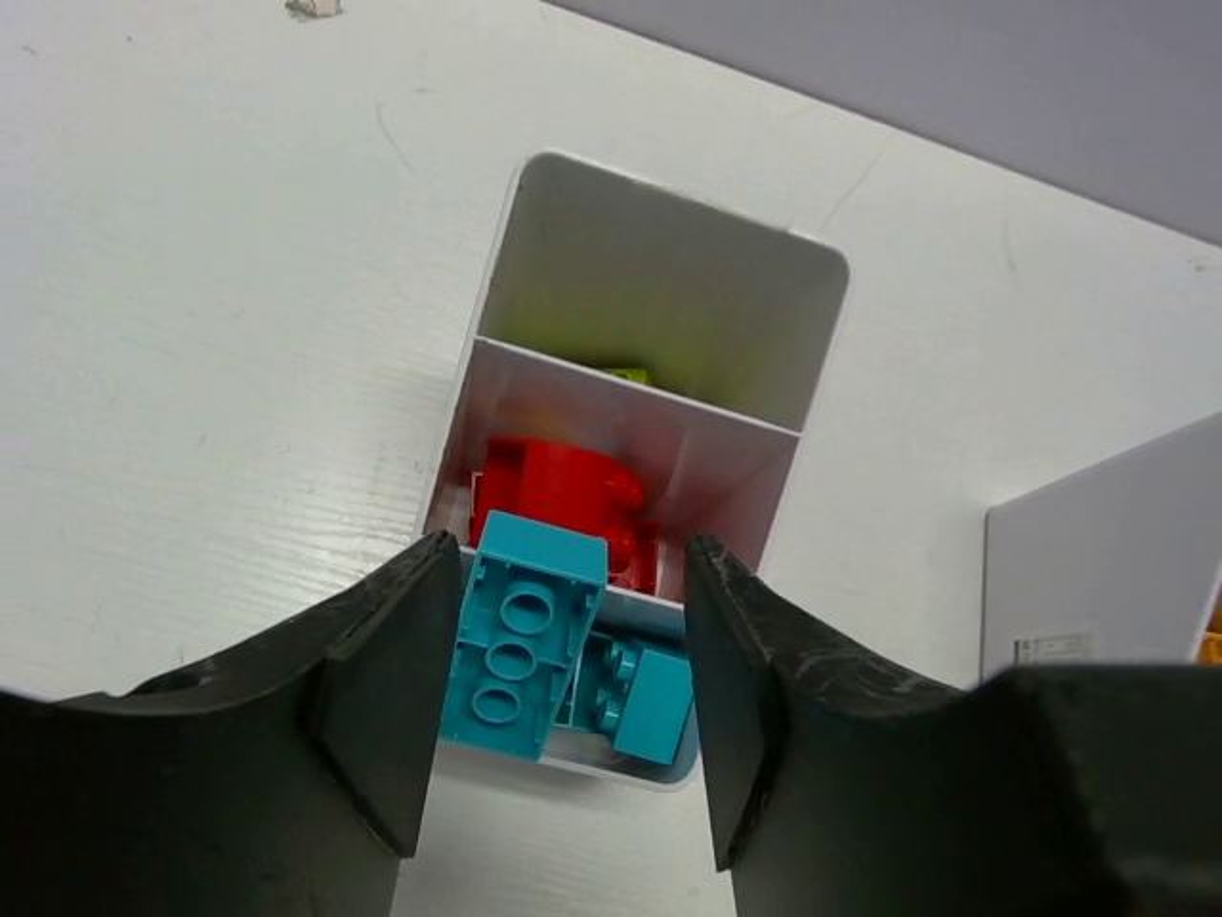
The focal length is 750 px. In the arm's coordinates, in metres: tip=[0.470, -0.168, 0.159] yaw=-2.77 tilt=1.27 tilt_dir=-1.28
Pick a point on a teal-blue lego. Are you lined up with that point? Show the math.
Teal-blue lego: at (537, 583)
Going straight down, the gripper lands at: (542, 582)
Gap right in the picture: about -0.001 m
Gap up in the picture: about 0.000 m
Picture right, in the arm's axes = (cos(yaw), sin(yaw)) = (cos(-2.77), sin(-2.77)) = (-0.932, -0.363)
Picture up, in the arm's axes = (-sin(yaw), cos(yaw)) = (0.363, -0.932)
Move = gap right * picture right + gap up * picture up = -0.001 * (-0.932, -0.363) + 0.000 * (0.363, -0.932) = (0.001, 0.000) m
Target = tip + move = (0.470, -0.168) + (0.001, 0.000) = (0.471, -0.168) m
Length of the move = sqrt(0.001^2 + 0.000^2) = 0.001 m
Lined up (within 0.02 m)? 0.001 < 0.02, so yes
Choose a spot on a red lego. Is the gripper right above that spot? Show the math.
Red lego: at (575, 488)
Going straight down, the gripper lands at: (542, 582)
Gap right in the picture: about 0.011 m
Gap up in the picture: about 0.031 m
Picture right, in the arm's axes = (cos(yaw), sin(yaw)) = (cos(-2.77), sin(-2.77)) = (-0.932, -0.363)
Picture up, in the arm's axes = (-sin(yaw), cos(yaw)) = (0.363, -0.932)
Move = gap right * picture right + gap up * picture up = 0.011 * (-0.932, -0.363) + 0.031 * (0.363, -0.932) = (0.001, -0.033) m
Target = tip + move = (0.470, -0.168) + (0.001, -0.033) = (0.471, -0.201) m
Length of the move = sqrt(0.001^2 + (-0.033)^2) = 0.033 m
Lined up (within 0.02 m)? 0.033 >= 0.02, so no
